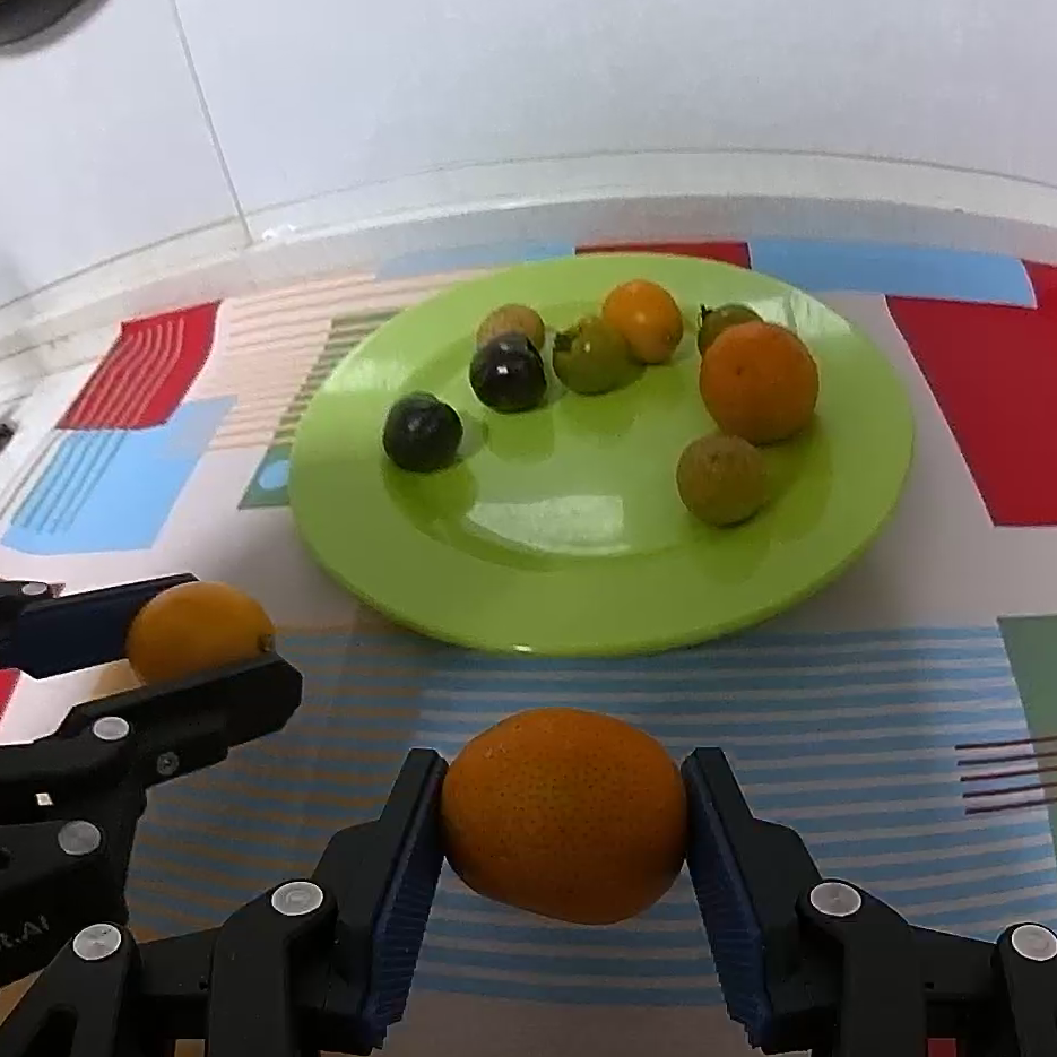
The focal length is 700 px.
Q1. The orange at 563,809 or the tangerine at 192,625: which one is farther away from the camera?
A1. tangerine

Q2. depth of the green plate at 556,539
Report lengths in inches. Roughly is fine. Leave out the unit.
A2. 8

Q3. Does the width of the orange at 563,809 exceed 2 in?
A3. No

